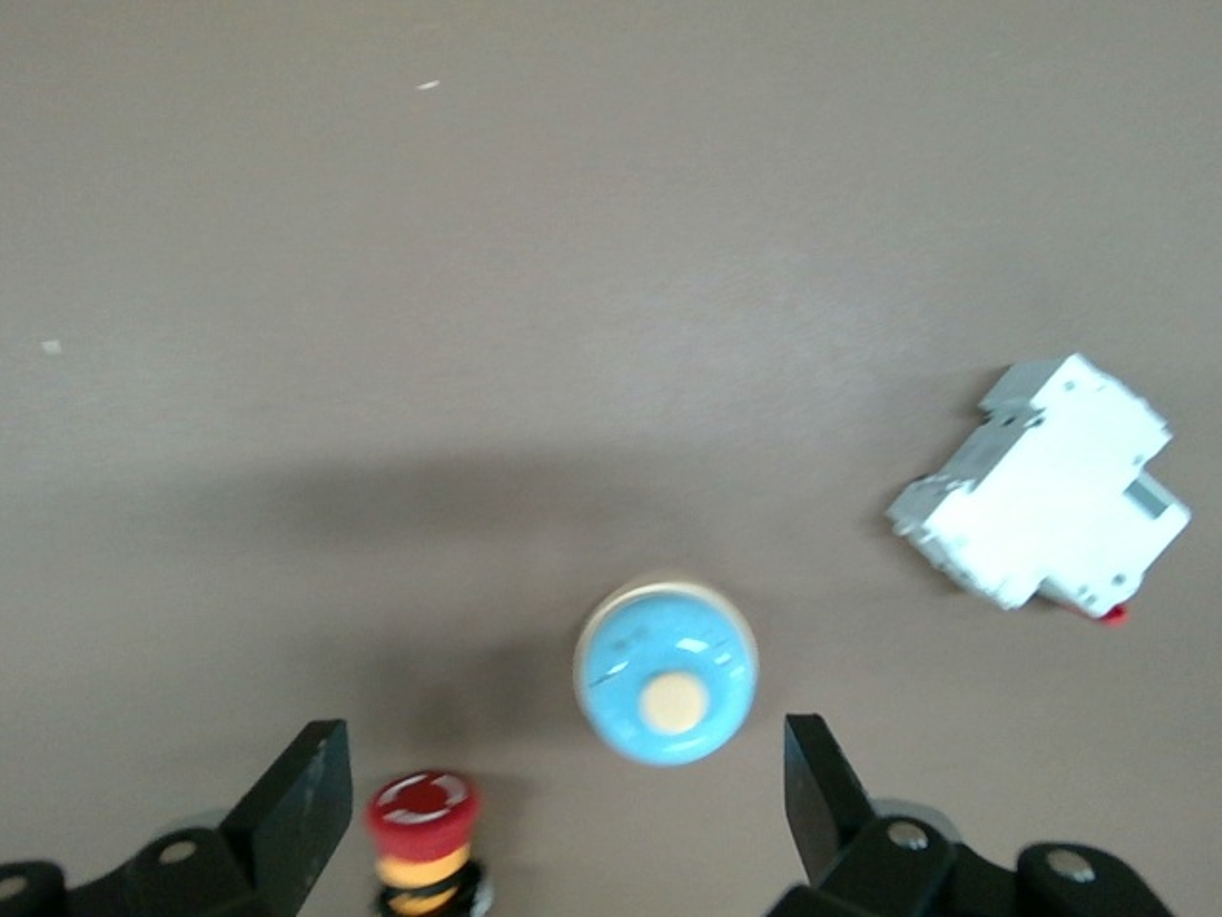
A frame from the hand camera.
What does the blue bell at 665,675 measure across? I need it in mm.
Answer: The blue bell at 665,675 is approximately 62 millimeters in width.
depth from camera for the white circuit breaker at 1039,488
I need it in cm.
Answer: The camera sees the white circuit breaker at 1039,488 at a depth of 23.7 centimeters.
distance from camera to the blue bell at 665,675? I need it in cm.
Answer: The distance between the lens and the blue bell at 665,675 is 23.5 centimeters.
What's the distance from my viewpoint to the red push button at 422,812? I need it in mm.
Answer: The red push button at 422,812 sits 253 millimeters from the camera.
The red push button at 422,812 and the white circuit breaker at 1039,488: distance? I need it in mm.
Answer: The 3D distance between the red push button at 422,812 and the white circuit breaker at 1039,488 comes to 233 millimeters.
